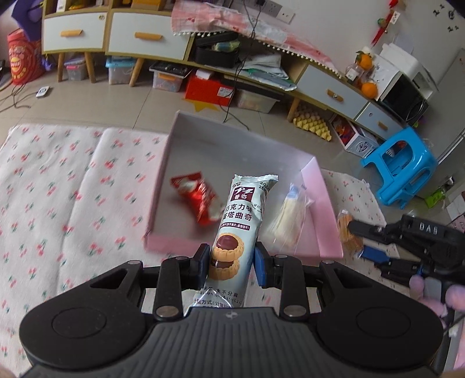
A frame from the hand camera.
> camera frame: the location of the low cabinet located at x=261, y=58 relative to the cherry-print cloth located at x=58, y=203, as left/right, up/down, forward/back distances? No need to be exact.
right by 14 inches, up by 26 inches and forward by 26 inches
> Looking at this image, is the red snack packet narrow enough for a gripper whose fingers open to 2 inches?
yep
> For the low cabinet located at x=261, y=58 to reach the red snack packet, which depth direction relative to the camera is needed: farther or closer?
closer
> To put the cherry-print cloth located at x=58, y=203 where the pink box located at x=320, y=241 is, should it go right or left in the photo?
right
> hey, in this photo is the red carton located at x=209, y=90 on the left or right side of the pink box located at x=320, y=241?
left
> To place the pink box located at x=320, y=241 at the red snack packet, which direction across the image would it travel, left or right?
left
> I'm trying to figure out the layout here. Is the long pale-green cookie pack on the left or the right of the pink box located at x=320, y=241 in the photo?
left
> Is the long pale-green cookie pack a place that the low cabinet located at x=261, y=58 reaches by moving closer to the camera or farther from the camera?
closer
